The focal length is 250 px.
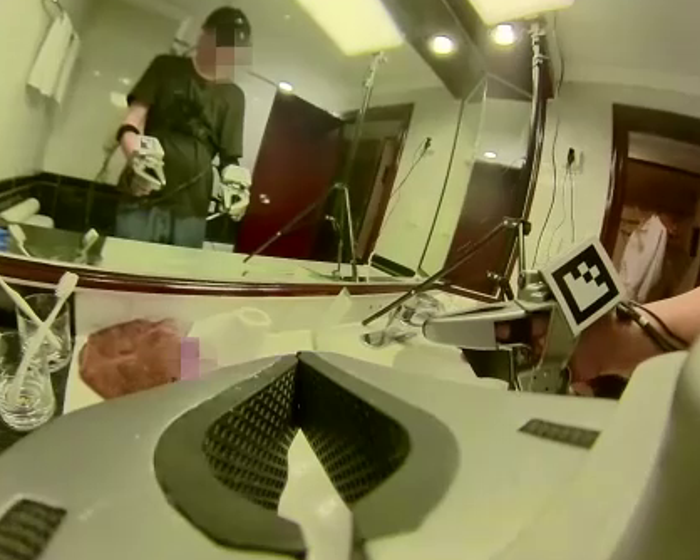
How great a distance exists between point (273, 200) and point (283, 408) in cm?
196.0

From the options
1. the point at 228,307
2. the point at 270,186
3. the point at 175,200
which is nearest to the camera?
the point at 228,307

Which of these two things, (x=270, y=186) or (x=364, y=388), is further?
(x=270, y=186)

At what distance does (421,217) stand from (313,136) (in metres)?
1.14

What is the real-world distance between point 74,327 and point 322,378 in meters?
0.46

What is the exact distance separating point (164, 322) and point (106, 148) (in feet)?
5.01

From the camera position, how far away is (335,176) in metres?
2.17

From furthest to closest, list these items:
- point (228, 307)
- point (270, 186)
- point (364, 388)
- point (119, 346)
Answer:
point (270, 186) > point (228, 307) > point (119, 346) > point (364, 388)

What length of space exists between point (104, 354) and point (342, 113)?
7.910 ft

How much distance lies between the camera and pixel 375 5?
1.807ft

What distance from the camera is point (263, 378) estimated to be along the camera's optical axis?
9.1cm

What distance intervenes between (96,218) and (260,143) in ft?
4.27

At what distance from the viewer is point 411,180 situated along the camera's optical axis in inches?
61.48

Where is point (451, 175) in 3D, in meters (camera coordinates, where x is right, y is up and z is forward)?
(0.621, 0.592, 1.404)

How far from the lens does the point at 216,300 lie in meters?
0.44

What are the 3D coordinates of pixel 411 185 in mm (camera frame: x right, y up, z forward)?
(412, 596, 1568)

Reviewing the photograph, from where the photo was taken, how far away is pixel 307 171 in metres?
1.96

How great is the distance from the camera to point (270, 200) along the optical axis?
6.006 ft

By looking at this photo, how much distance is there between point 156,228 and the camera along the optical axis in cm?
78.9

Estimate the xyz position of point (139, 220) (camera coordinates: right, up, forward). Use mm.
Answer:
(-796, 198, 736)

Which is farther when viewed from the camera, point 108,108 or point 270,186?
point 270,186

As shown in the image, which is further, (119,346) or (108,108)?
(108,108)

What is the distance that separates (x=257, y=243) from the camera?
1.90 metres
